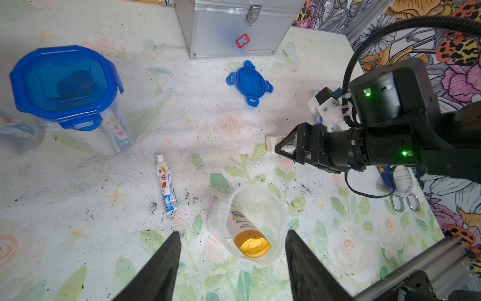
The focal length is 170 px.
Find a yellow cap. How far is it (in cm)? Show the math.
Location: (251, 241)
Endpoints: (241, 252), (262, 234)
Apparent size = sqrt((262 - 241)**2 + (252 - 234)**2) = 28 px
Real size ~ 3.1 cm
Distance = focal length * real size / apparent size = 170 * 3.1 / 28 = 18.8 cm
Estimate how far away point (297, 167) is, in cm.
40.2
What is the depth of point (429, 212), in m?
0.496
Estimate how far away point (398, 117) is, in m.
0.182
